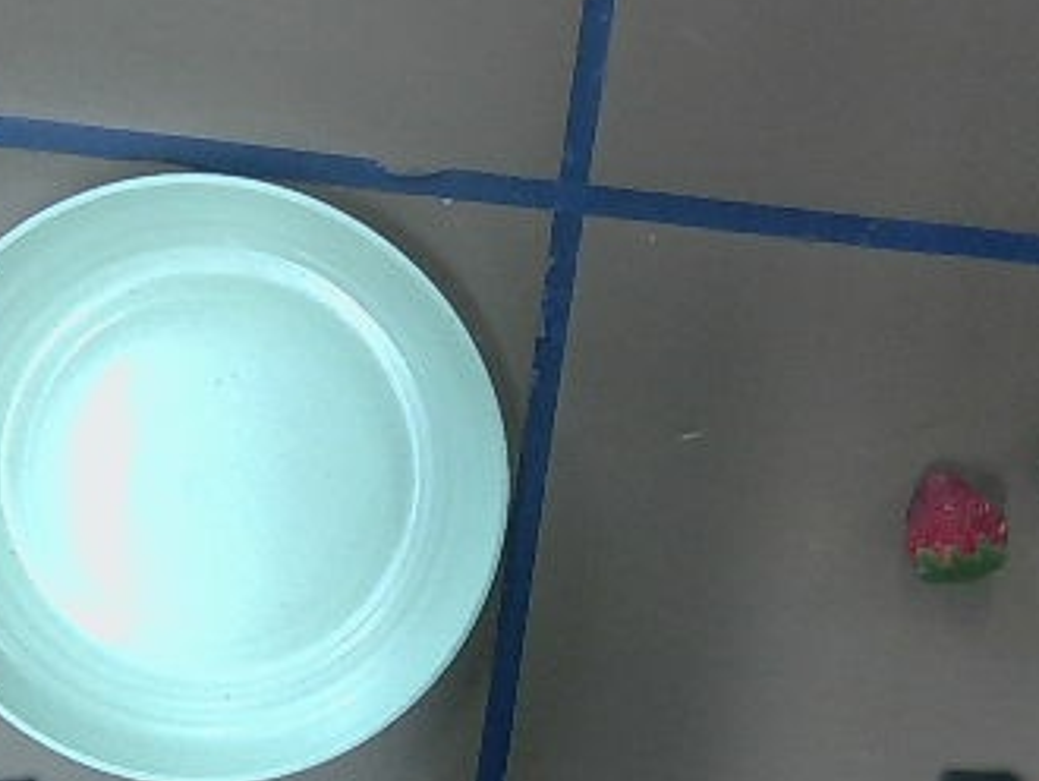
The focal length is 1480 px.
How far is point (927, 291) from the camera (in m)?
0.484
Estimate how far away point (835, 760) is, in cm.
51.3
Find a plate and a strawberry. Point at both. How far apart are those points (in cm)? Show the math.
Plate: pixel (199, 461), depth ≈ 48.2 cm
Strawberry: pixel (955, 524), depth ≈ 47.2 cm
Offset in the image plane ≈ 24.4 cm
Depth offset = 48.2 − 47.2 = 1.0 cm
Total distance = √(offset in the image plane² + depth offset²) = √(24.4² + 1.0²) = 24.4 cm
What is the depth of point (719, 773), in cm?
51.2
